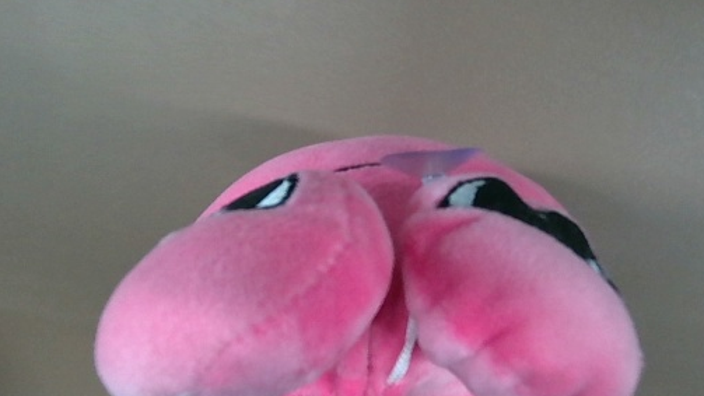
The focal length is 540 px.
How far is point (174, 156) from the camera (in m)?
0.310
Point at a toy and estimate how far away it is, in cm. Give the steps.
Location: (377, 279)
Edges: (105, 309), (623, 305)
Apparent size = sqrt((623 - 105)**2 + (309 - 305)**2) = 518 px
Actual size ~ 11.1 cm
Distance = focal length * actual size / apparent size = 540 * 11.1 / 518 = 11.6 cm
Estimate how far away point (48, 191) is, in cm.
31.5
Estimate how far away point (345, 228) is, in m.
0.122
